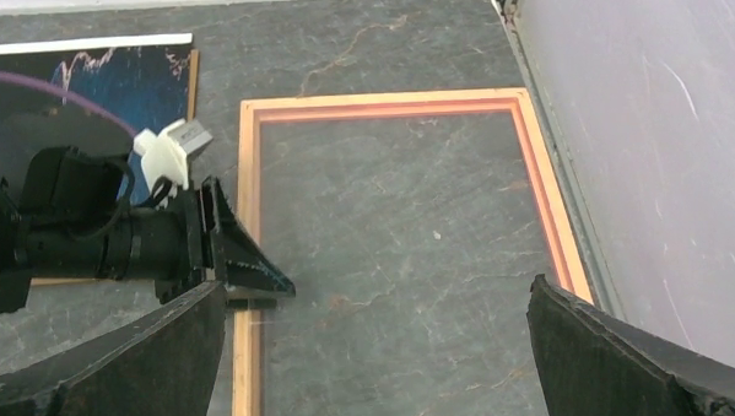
Please estimate how far the spot at (596, 102) lies from the spot at (728, 30).
1) 0.193 m
2) 0.292 m
3) 0.441 m
Answer: 1
Find the depth of the spot at (270, 406).
1) 0.786 m
2) 0.458 m
Answer: 2
closest to cam between the spot at (135, 328) and the spot at (454, 21)?
1) the spot at (135, 328)
2) the spot at (454, 21)
Answer: 1
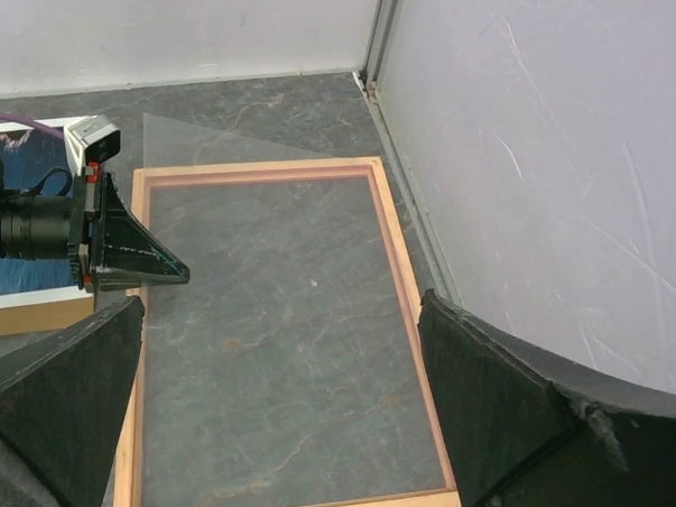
Please estimate how far the spot at (286, 130) lies from the spot at (77, 241).
1) 1.680 m
2) 0.826 m
3) 0.407 m
4) 3.415 m
Answer: 3
Find the depth of the spot at (581, 47).
1) 0.404 m
2) 0.187 m
3) 0.086 m
Answer: 1
closest to cam between the spot at (131, 366) and the spot at (635, 296)?
1) the spot at (131, 366)
2) the spot at (635, 296)
Answer: 1
